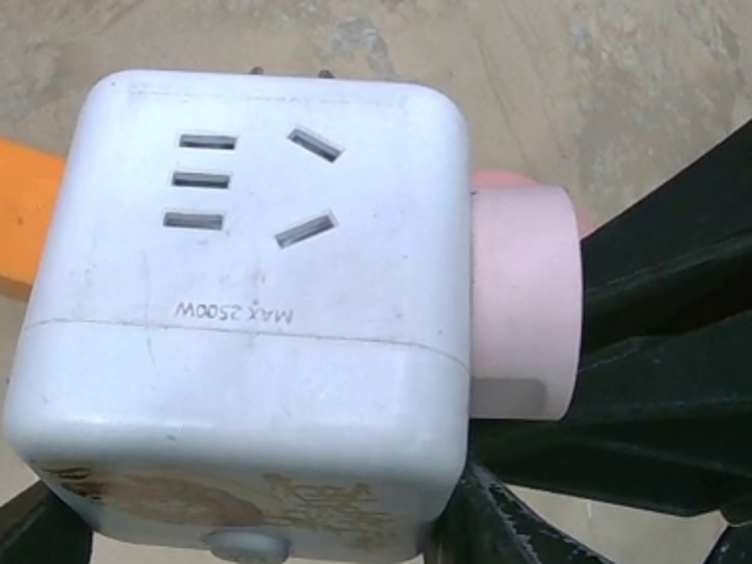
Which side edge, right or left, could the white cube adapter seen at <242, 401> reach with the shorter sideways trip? left
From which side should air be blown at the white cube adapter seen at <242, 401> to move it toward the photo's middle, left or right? left
